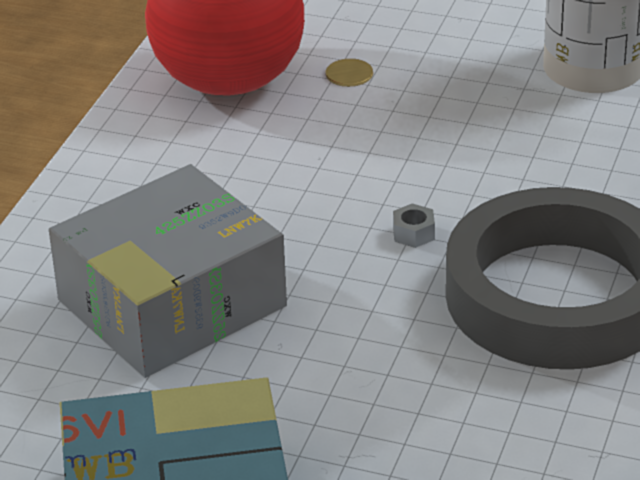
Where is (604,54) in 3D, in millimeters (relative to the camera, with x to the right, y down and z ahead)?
(147, -96, 1035)

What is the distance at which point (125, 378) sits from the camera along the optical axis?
2.882 ft

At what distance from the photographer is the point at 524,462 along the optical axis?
0.829 metres

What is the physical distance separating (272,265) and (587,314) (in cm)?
14.1

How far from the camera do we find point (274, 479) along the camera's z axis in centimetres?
77.0

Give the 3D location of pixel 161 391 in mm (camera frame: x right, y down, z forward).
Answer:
(-64, 61, 812)

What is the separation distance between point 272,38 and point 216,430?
0.940 ft

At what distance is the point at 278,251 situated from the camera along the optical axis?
0.893 meters

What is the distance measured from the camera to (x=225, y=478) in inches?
30.35

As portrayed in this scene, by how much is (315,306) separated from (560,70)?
22.2 centimetres

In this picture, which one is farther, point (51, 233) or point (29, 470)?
point (51, 233)

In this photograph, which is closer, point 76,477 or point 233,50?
point 76,477

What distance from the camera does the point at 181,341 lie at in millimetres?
880

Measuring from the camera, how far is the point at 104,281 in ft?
2.855

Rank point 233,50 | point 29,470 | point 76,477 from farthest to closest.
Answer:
point 233,50
point 29,470
point 76,477

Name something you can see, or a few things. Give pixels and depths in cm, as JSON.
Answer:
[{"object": "box", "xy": [168, 268], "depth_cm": 87.1}, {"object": "nut", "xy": [413, 225], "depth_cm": 94.5}]

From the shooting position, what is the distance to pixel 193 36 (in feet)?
3.314

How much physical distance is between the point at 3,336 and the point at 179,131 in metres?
0.176
